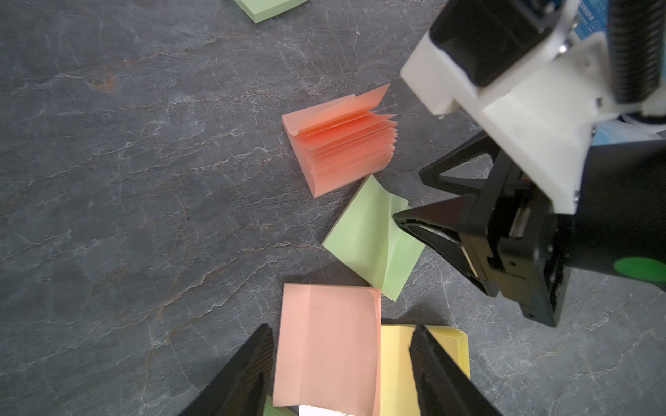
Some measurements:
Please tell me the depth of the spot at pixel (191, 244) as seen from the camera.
In this image, the depth of the spot at pixel (191, 244) is roughly 180 millimetres.
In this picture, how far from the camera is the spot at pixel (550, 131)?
The spot at pixel (550, 131) is at a depth of 94 millimetres.
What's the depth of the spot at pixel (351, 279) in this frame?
The camera sees the spot at pixel (351, 279) at a depth of 202 millimetres.
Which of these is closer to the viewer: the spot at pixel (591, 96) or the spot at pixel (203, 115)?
Comparing the spot at pixel (591, 96) and the spot at pixel (203, 115), the smaller distance from the camera belongs to the spot at pixel (591, 96).
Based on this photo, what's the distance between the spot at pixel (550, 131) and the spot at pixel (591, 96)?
A straight line from the spot at pixel (550, 131) to the spot at pixel (591, 96) would be 15 millimetres long.
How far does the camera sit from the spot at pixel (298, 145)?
The camera is separated from the spot at pixel (298, 145) by 183 millimetres.
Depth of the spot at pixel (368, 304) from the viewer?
The distance between the camera and the spot at pixel (368, 304) comes out to 160 millimetres.
